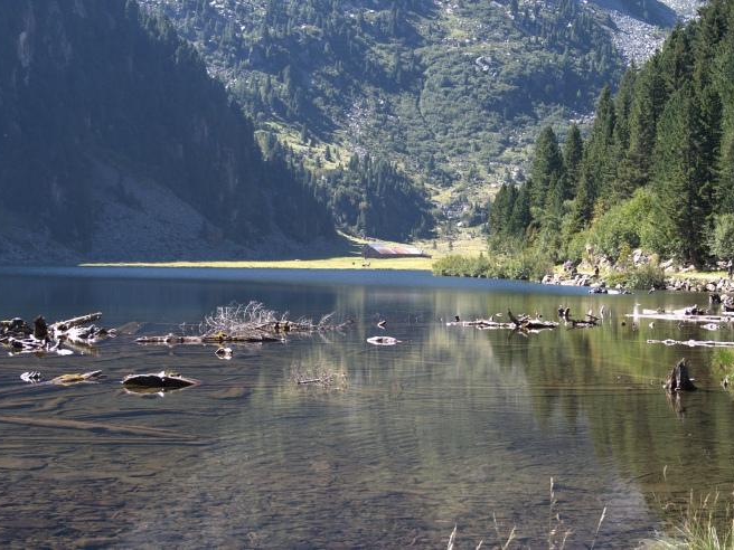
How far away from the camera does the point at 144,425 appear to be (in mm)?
28956

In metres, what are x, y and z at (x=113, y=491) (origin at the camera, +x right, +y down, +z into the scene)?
(-6.25, 5.34, 21.78)

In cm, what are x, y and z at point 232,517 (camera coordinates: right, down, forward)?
(-308, 554, 2018)

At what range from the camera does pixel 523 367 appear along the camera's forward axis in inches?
1692

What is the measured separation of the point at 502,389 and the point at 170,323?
121ft

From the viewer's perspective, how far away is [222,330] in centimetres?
5993

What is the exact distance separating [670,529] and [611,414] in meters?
12.0

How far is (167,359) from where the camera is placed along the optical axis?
1783 inches

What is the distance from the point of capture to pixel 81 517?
20.0 m

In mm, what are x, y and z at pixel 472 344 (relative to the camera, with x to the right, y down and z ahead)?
(6385, 4227, 53296)

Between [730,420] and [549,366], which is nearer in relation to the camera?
[730,420]

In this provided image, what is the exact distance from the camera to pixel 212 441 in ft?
88.4

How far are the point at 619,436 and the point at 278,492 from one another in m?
11.7

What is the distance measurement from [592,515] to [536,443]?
6545mm

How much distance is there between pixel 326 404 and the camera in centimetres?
3300

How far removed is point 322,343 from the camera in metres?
53.5

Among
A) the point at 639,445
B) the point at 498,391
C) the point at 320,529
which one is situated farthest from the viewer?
the point at 498,391

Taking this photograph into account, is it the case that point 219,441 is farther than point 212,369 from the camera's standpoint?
No

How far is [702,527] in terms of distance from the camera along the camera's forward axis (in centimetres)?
1906

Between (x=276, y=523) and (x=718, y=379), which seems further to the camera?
(x=718, y=379)

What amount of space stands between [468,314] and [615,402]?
145ft

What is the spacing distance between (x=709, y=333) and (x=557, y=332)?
9.78 metres

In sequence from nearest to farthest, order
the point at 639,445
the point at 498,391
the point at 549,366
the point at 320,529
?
the point at 320,529, the point at 639,445, the point at 498,391, the point at 549,366
